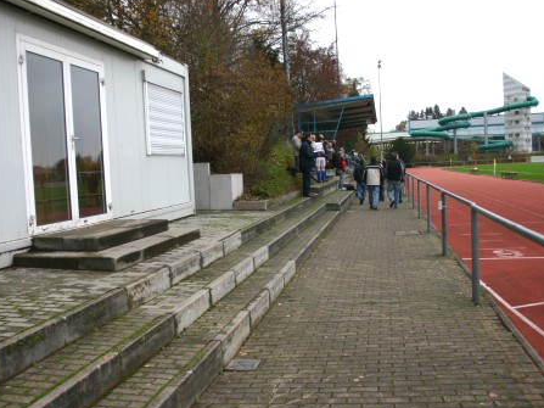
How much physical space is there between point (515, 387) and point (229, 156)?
35.8 ft

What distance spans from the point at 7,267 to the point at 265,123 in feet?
34.8

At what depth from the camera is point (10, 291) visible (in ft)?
15.9

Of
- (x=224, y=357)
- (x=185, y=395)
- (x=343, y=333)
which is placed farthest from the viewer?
(x=343, y=333)

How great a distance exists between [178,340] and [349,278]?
4081mm

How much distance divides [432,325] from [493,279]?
224cm

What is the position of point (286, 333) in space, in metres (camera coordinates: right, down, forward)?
(0.14, 1.29, 5.73)

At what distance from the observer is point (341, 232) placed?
1379cm

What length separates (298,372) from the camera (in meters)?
4.66

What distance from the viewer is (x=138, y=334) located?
167 inches

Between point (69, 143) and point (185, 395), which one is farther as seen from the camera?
point (69, 143)

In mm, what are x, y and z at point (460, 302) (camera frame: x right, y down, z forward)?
(2216, 1157, 6794)

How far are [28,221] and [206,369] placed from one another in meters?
2.99

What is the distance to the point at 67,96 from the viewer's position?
6750 mm

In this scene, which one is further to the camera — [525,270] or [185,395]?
[525,270]

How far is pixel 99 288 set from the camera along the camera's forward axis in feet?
16.3

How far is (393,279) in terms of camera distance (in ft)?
27.0

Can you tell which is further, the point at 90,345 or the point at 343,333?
the point at 343,333

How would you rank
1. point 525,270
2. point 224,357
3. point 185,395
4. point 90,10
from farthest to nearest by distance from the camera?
point 90,10 → point 525,270 → point 224,357 → point 185,395

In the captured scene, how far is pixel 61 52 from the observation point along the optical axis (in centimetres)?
673

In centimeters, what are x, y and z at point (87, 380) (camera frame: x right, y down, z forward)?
(-112, 107, 344)

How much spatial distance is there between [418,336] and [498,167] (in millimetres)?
70262

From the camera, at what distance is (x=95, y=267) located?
5.70 m
